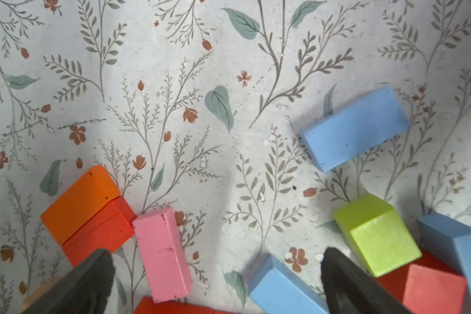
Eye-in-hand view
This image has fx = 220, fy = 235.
Query: Which edge of the image, right or left, is the gripper closer to than the small blue block located at <453, 241> is?
Result: left
Query: Which way would a fan aimed from the cube located at <371, 224> at the small blue block located at <453, 241> push the air, left or right as seen by the camera?
Result: right
